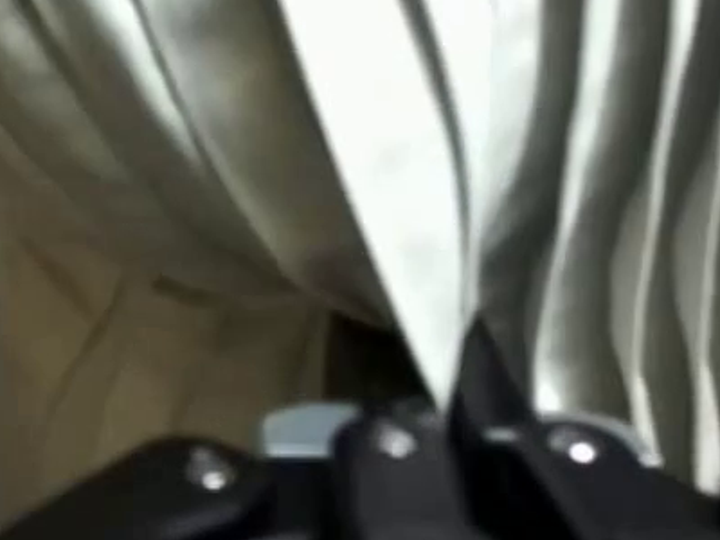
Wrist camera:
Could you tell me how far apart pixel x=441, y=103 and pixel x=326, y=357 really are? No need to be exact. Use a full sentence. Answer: The distance of pixel x=441, y=103 from pixel x=326, y=357 is about 3 cm.
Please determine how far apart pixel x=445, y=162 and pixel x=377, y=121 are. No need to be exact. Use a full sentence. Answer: The estimated distance from pixel x=377, y=121 to pixel x=445, y=162 is 1 cm.
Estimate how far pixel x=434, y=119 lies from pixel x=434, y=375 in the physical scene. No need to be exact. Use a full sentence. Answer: As the crow flies, pixel x=434, y=375 to pixel x=434, y=119 is 3 cm.
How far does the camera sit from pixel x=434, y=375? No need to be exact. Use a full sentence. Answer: From where the picture was taken, pixel x=434, y=375 is about 15 cm away.
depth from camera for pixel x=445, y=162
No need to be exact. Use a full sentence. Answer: The distance between the camera and pixel x=445, y=162 comes out to 15 cm.
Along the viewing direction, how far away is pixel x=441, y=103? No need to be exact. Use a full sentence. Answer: Measured from the camera, pixel x=441, y=103 is 14 cm away.
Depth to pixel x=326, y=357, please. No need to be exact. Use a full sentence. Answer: From where the picture was taken, pixel x=326, y=357 is about 16 cm away.
